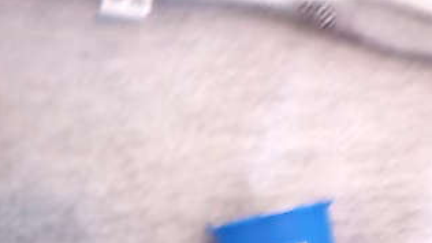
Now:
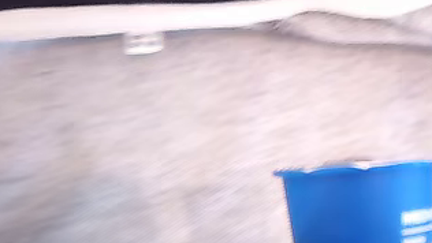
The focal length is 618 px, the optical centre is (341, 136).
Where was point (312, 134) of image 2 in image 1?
[340, 167]
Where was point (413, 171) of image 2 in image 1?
moved
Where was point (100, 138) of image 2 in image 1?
[36, 126]
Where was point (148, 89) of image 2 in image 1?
[120, 68]
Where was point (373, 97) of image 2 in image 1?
[427, 130]
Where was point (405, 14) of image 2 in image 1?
out of view
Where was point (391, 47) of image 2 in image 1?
out of view
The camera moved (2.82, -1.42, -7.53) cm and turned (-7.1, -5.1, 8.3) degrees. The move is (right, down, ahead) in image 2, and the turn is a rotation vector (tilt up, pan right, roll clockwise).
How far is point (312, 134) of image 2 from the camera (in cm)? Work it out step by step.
Same point in image 1: (340, 167)
Lens distortion: small
Without the rotation = (340, 167) rotated by (7.1, 5.1, -8.3) degrees = (394, 86)
Parallax in x = 394 - 312 = 82 px
Pixels from centre = 394 - 341 = 53 px
Depth = (focal length * move right - pixels from centre * move ahead) / parallax = (618 * 2.82 - 53 * (-7.53)) / 82 = (1742.76 - (-399.09)) / 82 = 2141.85 / 82 = 26.1 cm
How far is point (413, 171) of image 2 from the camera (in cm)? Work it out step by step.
Same point in image 1: it moved, so can't triangulate
Depth: about 10.5 cm
